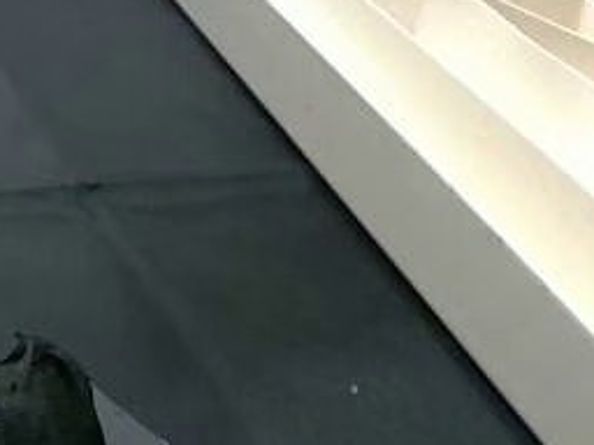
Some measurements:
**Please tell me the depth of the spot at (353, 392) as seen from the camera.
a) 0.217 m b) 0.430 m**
a) 0.217 m

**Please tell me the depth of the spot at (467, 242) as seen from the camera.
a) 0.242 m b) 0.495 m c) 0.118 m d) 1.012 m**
a) 0.242 m

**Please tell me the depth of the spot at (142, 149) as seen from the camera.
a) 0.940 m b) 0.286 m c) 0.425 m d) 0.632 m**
b) 0.286 m

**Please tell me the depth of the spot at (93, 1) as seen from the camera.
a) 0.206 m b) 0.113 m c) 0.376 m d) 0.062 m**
c) 0.376 m

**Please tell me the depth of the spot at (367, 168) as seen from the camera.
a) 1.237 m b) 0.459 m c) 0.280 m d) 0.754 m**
c) 0.280 m

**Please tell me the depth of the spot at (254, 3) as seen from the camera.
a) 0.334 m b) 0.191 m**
a) 0.334 m

